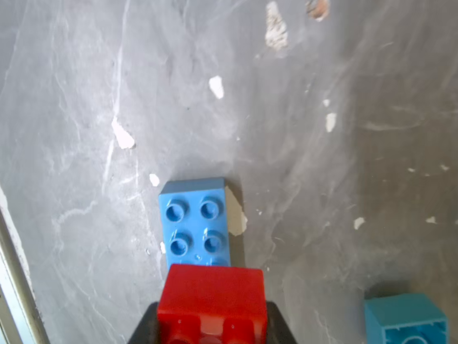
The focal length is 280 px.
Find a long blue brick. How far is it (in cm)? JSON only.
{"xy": [195, 222], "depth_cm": 13.8}
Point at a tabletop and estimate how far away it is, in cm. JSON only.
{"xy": [57, 79], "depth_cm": 14.5}
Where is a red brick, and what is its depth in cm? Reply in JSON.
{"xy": [211, 296], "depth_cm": 8.4}
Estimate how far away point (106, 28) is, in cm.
14.0
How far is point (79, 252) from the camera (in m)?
0.163
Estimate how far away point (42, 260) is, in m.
0.164
